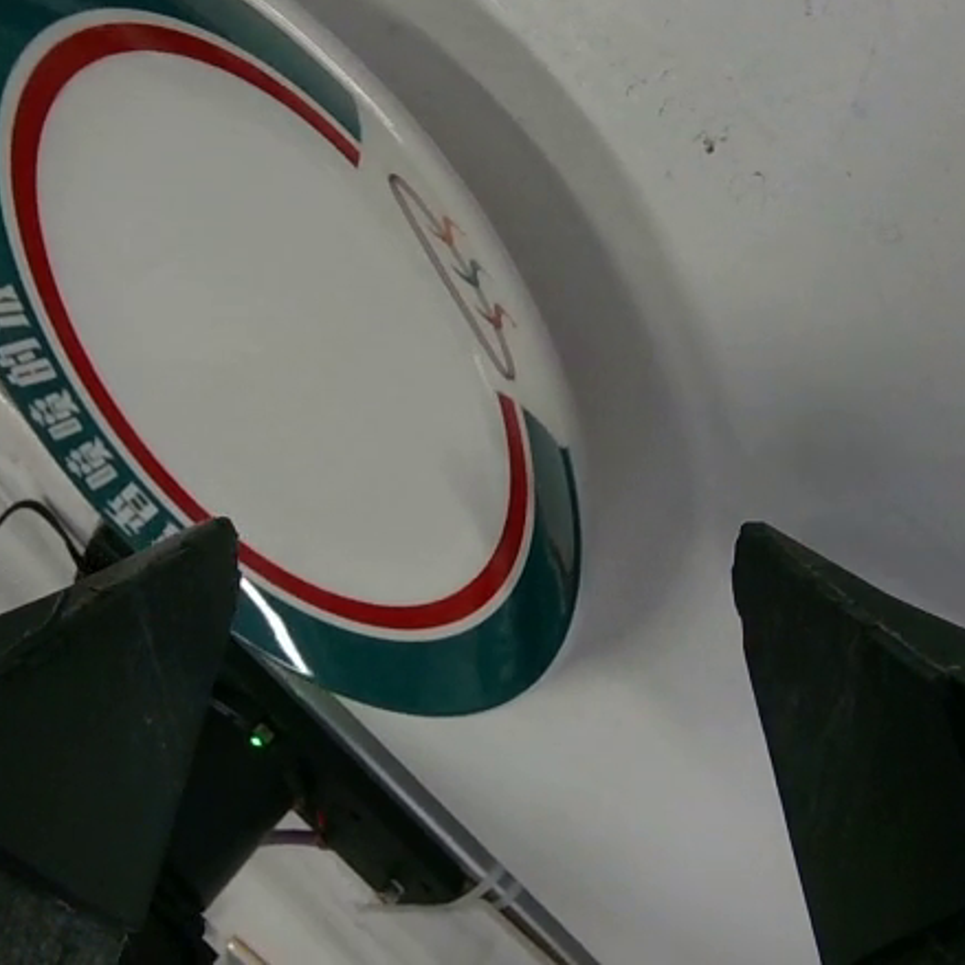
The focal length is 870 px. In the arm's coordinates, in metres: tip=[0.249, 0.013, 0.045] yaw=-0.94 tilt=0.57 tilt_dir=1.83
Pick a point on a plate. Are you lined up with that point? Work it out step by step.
Plate: pixel (238, 293)
Where the gripper would land: (538, 475)
Offset right in the image ≈ -0.094 m
Offset up in the image ≈ 0.003 m
Image right, in the arm's axes = (cos(yaw), sin(yaw)) = (cos(-0.94), sin(-0.94)) = (0.590, -0.808)
Image up, in the arm's axes = (-sin(yaw), cos(yaw)) = (0.808, 0.590)
Move = offset right × image right + offset up × image up = -0.094 × (0.590, -0.808) + 0.003 × (0.808, 0.590) = (-0.053, 0.078) m
New position = tip + move = (0.249, 0.013) + (-0.053, 0.078) = (0.196, 0.091) m
Length of the move = √((-0.053)² + 0.078²) = 0.094 m
Lined up (within 0.02 m)? 0.094 ≥ 0.02, so no
